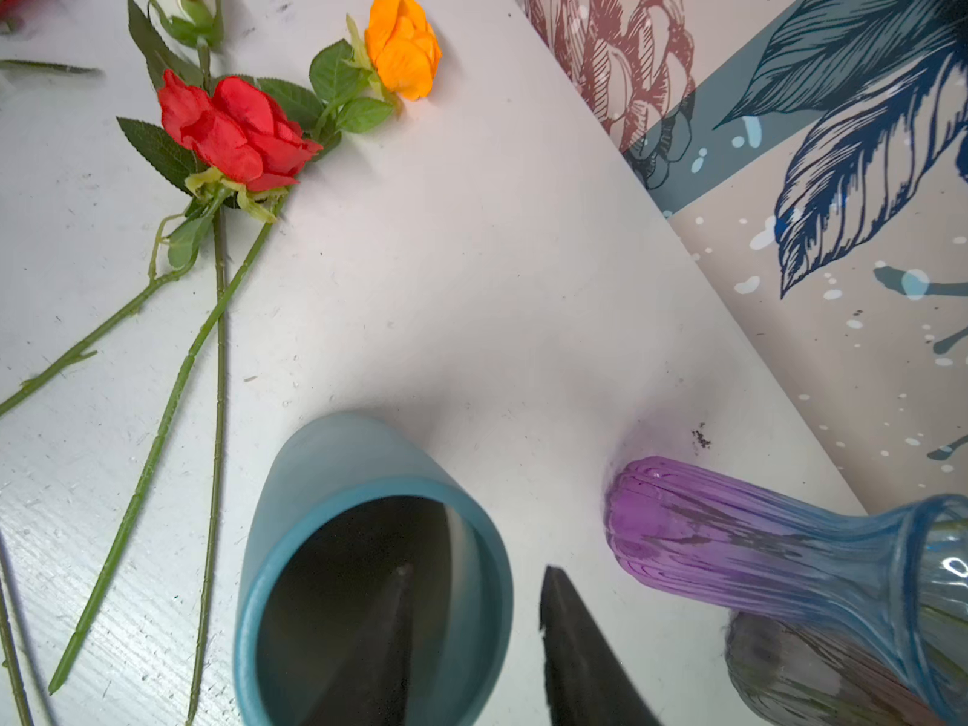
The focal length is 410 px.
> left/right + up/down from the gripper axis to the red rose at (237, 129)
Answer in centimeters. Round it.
14 centimeters to the left and 9 centimeters up
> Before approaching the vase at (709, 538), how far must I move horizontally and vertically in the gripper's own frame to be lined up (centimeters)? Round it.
17 centimeters to the right and 15 centimeters down
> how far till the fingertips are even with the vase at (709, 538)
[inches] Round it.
6 inches
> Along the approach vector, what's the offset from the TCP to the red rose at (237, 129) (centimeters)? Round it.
21 centimeters
